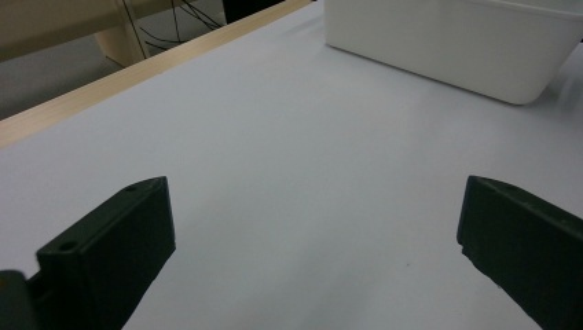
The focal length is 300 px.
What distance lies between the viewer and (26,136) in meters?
0.293

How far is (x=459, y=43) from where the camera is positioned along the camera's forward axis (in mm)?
305

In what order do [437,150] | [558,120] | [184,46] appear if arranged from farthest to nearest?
[184,46], [558,120], [437,150]

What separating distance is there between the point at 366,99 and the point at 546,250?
11.14 inches

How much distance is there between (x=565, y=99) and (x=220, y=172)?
372 mm

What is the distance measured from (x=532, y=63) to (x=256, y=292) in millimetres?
316

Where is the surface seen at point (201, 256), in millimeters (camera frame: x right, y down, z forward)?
(-61, 62, 202)

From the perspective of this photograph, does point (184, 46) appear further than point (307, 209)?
Yes

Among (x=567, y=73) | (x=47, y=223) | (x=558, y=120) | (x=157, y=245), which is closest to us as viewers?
(x=157, y=245)

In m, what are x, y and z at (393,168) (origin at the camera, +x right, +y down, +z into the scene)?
(0.088, 0.003, 0.258)

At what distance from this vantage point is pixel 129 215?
73 millimetres

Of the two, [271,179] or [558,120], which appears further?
[558,120]

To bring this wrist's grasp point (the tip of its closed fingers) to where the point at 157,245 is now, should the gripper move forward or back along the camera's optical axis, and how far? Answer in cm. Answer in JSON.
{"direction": "back", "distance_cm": 2.9}

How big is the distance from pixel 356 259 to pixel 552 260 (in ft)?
0.466

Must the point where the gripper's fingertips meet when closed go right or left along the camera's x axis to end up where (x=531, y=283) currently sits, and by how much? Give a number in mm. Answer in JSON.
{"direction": "right", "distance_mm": 47}

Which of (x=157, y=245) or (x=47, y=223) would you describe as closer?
(x=157, y=245)

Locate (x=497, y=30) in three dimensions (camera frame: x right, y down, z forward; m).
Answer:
(0.194, -0.127, 0.279)

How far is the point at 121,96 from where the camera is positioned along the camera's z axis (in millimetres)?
345

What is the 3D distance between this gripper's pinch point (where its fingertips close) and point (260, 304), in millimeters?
105

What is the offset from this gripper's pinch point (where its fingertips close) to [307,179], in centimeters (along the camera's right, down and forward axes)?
(0.4, 0.4, 13.8)

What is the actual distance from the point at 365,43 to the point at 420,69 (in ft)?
0.251

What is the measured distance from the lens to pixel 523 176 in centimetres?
24.8

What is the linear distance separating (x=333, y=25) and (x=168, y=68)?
0.242 metres

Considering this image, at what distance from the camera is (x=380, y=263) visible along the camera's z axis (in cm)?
19.8

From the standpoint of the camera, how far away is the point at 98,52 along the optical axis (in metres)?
1.984

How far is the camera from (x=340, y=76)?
0.371 m

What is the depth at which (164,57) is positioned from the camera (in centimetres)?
46.2
